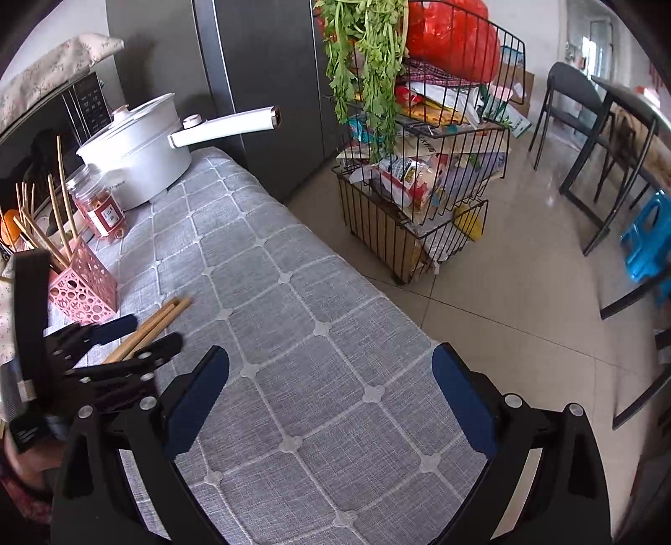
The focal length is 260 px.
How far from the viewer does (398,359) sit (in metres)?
0.193

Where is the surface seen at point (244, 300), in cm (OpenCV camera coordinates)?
(-8.5, 2.3, 24.6)

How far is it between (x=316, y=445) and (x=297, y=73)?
2.845ft

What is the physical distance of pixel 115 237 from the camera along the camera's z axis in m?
0.331

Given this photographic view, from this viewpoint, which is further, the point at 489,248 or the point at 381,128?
the point at 489,248

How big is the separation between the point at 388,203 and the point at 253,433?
43.9cm

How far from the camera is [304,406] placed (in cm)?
17.6

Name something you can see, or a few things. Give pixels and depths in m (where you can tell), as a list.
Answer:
- loose chopsticks [153,325]: 0.230 m
- pink holder [81,289]
- red-labelled jar [102,209]
- blue stool [648,239]
- long handle [230,128]: 0.356 m
- wire rack [419,167]

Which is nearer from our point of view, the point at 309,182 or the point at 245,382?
the point at 245,382

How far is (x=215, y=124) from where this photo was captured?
0.349 metres

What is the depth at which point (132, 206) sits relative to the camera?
0.371 meters

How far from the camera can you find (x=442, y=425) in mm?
155

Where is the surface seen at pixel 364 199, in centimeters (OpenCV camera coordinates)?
(7.0, -16.5, 52.7)

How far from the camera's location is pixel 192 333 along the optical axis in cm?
22.7

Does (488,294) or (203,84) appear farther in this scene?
(488,294)

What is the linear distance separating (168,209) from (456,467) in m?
0.508

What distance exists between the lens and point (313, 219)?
2.563 feet

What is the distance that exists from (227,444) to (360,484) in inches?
4.08
